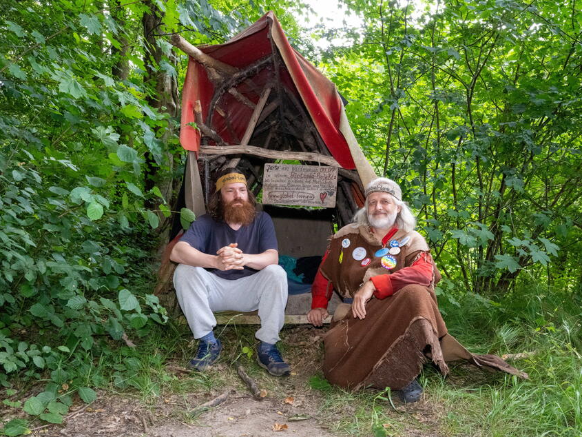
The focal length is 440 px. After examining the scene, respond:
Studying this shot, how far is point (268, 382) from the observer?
299 cm

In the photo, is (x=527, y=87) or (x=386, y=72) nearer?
(x=527, y=87)

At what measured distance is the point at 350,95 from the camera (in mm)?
6880

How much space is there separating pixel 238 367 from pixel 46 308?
1.30 metres

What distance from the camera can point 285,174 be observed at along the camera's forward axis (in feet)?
13.3

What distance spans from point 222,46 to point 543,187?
13.0 ft

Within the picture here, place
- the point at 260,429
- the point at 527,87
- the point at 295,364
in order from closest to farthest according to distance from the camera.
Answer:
the point at 260,429, the point at 295,364, the point at 527,87

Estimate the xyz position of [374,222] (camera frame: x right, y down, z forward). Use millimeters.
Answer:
(581, 26, 3067)

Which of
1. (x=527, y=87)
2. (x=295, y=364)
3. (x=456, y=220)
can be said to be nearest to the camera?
(x=295, y=364)

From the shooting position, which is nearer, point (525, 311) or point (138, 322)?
point (138, 322)

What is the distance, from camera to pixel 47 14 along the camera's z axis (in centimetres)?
348

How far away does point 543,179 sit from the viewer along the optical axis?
4833 millimetres

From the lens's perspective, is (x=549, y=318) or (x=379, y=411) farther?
(x=549, y=318)

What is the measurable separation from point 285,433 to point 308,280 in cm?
236

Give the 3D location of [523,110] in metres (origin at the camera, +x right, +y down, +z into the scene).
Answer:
(2.13, -0.99, 4.03)

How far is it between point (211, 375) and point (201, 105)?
2.44 metres

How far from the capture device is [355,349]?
109 inches

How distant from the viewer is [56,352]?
8.46 ft

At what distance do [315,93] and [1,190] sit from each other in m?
2.40

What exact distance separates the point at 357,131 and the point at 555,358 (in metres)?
3.82

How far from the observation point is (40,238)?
9.32ft

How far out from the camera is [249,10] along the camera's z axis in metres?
5.72

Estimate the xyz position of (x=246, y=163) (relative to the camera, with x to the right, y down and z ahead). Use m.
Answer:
(-0.50, -0.63, 5.02)
